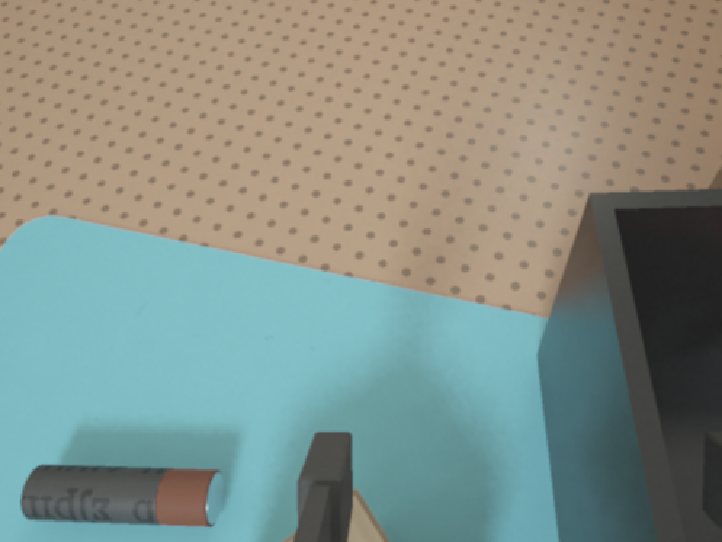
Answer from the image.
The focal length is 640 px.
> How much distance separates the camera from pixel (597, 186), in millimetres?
222
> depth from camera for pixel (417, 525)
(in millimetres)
174
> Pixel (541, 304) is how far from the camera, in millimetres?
202
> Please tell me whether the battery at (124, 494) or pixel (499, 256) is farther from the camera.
pixel (499, 256)
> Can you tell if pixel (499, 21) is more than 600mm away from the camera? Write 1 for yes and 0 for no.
0
